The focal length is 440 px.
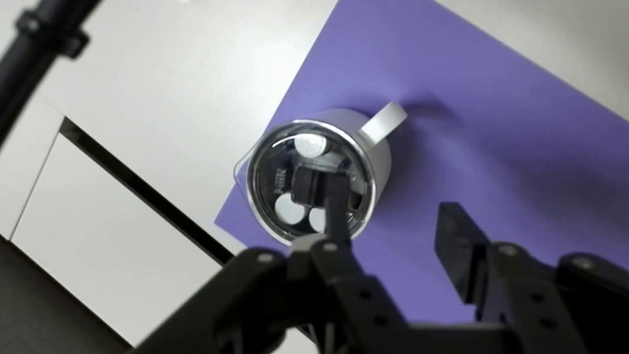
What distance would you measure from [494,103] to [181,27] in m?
0.27

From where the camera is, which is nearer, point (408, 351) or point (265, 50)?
point (408, 351)

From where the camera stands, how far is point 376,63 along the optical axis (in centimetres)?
34.2

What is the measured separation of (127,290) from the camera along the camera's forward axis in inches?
18.40

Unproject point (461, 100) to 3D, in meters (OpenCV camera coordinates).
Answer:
(0.111, -0.058, 0.331)

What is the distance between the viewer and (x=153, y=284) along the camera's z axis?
45.7 cm

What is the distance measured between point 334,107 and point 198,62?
128 mm

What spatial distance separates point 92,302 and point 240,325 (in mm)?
458

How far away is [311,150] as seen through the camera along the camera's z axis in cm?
27.3

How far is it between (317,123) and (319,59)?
0.10 meters

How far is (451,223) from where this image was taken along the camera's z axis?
0.15 m

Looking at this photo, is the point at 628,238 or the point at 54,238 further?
the point at 54,238

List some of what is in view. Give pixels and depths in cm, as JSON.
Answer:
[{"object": "lid", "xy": [307, 163], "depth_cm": 27.9}]

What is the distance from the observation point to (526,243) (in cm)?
34.2

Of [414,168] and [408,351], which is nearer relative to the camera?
[408,351]

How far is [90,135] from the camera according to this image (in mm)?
441

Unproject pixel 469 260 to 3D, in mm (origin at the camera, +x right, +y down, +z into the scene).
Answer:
(48, 26, 136)

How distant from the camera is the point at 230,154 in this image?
0.40m
